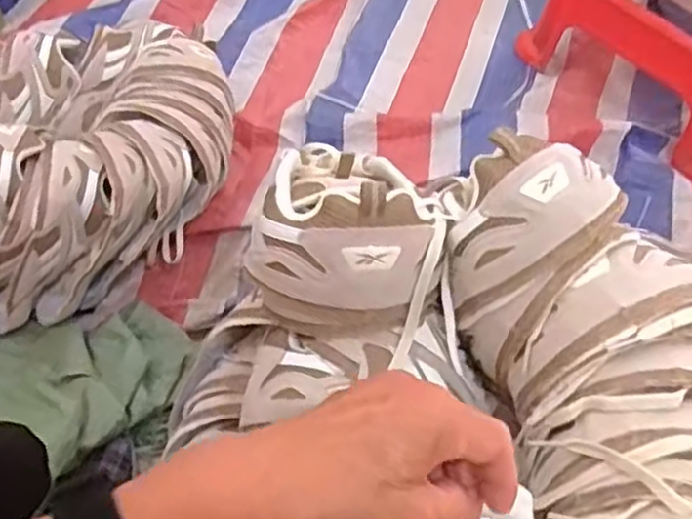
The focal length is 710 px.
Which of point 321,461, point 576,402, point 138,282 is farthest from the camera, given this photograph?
point 138,282

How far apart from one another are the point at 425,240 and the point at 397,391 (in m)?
0.202

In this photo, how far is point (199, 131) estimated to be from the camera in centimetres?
86.3

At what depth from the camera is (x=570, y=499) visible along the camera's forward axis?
0.423 m

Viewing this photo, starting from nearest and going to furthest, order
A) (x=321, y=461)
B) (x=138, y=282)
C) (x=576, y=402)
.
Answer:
1. (x=321, y=461)
2. (x=576, y=402)
3. (x=138, y=282)

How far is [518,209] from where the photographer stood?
0.476 meters

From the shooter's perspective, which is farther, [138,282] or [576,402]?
[138,282]

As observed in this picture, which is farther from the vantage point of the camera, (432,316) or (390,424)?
(432,316)

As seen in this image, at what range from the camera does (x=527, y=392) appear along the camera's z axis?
482mm

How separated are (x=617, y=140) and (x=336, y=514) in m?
0.863

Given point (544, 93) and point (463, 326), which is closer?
point (463, 326)

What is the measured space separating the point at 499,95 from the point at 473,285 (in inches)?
27.70

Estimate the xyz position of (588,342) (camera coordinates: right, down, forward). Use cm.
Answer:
(15.2, 5.1, 46.0)

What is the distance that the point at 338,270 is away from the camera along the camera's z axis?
0.474 meters

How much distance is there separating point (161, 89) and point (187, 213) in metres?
0.161

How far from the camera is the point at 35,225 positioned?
2.502 ft

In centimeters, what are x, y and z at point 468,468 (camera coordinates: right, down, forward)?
(5.7, 9.6, 34.5)

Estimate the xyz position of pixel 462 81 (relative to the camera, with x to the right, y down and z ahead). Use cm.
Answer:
(18.9, -29.1, 113.8)

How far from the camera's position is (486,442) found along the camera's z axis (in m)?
0.308

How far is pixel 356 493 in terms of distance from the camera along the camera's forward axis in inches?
10.60

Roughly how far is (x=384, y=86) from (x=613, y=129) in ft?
1.152

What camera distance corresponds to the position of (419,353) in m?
0.516

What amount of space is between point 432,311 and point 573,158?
14.8cm
